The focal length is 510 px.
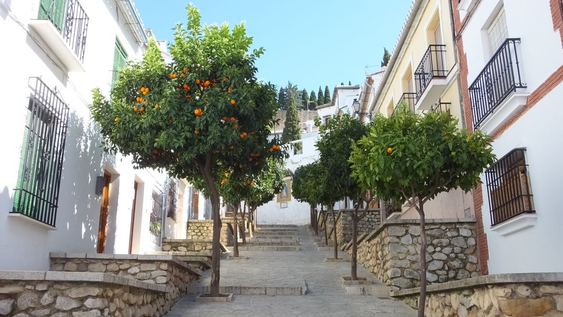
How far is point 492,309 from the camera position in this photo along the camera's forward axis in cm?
527

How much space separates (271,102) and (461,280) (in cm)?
472

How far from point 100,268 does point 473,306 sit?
219 inches

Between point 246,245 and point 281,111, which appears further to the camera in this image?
point 281,111

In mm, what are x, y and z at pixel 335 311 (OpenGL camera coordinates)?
(850, -2416, -8047)

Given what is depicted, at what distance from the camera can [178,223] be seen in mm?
18297

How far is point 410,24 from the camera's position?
1441 cm

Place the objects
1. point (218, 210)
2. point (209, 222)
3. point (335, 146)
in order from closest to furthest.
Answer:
point (218, 210) → point (335, 146) → point (209, 222)

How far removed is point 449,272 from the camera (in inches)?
389

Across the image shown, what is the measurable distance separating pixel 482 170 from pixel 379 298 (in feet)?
10.8

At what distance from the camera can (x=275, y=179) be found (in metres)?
22.2

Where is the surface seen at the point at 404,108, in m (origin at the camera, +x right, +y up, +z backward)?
(1.81, 0.73, -7.46)

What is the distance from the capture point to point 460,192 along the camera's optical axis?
36.8 ft

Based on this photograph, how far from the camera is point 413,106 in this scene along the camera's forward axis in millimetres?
15250

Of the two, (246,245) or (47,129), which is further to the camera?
(246,245)

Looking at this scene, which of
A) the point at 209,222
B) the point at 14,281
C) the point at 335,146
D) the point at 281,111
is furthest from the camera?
the point at 281,111

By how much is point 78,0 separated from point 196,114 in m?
2.97

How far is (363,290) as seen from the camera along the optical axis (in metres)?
9.85

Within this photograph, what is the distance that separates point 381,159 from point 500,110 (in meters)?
2.94

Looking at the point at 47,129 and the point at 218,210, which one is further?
the point at 218,210

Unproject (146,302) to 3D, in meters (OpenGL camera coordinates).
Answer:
(-1.83, -1.95, -6.88)

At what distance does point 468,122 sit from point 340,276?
14.7 ft

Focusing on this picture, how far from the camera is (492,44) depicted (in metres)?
9.78
